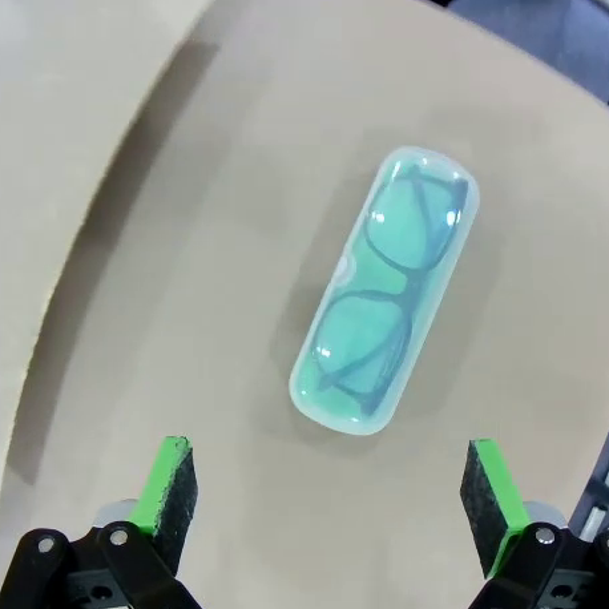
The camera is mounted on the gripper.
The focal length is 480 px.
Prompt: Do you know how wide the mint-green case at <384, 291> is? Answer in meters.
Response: 0.059 meters

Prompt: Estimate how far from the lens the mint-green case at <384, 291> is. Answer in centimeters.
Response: 25.6 centimeters

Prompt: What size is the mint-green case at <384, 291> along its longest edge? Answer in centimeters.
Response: 17.0 centimeters

